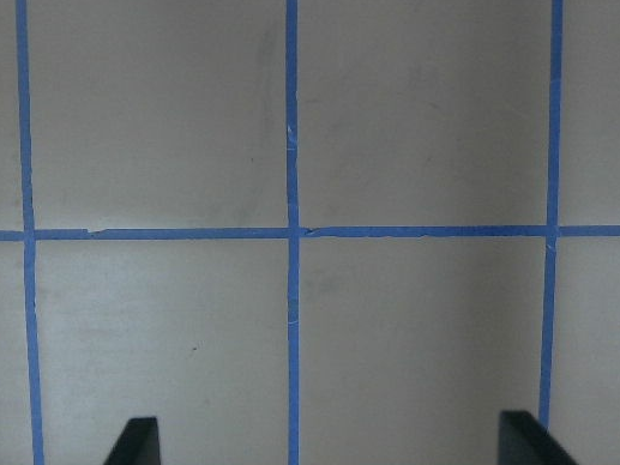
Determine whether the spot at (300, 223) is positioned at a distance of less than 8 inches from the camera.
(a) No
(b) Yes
(a) No
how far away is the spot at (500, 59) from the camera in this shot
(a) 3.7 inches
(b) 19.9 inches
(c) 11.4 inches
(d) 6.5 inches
(b) 19.9 inches
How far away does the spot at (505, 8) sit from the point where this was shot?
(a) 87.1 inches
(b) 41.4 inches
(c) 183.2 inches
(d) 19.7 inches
(d) 19.7 inches
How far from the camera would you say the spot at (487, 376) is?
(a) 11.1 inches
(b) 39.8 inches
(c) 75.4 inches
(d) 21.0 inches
(d) 21.0 inches
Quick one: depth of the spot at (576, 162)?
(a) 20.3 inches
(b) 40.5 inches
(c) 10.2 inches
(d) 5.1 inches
(a) 20.3 inches
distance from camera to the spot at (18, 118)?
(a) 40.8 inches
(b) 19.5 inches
(b) 19.5 inches
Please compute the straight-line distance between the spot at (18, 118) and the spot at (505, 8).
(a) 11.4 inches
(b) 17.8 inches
(b) 17.8 inches
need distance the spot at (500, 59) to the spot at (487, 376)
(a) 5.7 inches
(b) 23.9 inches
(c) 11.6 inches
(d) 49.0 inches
(c) 11.6 inches
